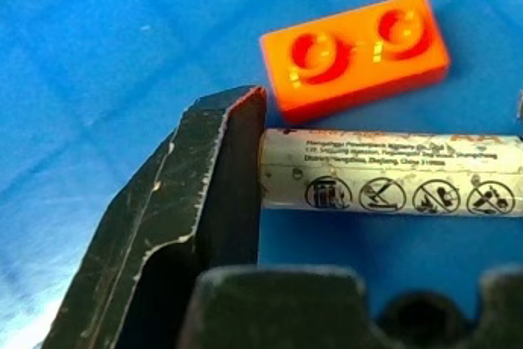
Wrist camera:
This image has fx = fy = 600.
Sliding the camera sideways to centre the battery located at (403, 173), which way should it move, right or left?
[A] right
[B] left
[A]
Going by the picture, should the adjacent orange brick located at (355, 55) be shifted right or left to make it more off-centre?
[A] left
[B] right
[B]
